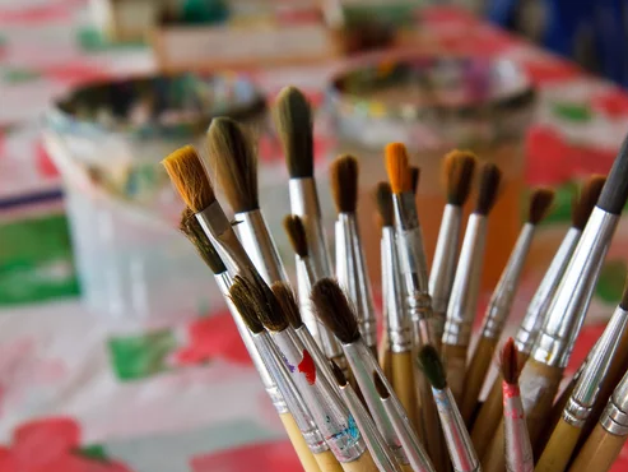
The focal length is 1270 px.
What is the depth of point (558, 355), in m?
0.34
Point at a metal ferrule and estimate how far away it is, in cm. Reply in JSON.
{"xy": [575, 291], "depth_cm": 33.6}
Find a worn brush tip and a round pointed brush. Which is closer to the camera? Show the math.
Worn brush tip: pixel (624, 169), depth ≈ 32.1 cm
Round pointed brush: pixel (450, 235), depth ≈ 36.8 cm
Compare the depths: 32.1 < 36.8
Closer: worn brush tip
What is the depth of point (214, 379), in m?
0.54
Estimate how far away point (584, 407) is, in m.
0.33
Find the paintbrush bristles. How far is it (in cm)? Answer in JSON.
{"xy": [235, 162], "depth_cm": 33.6}
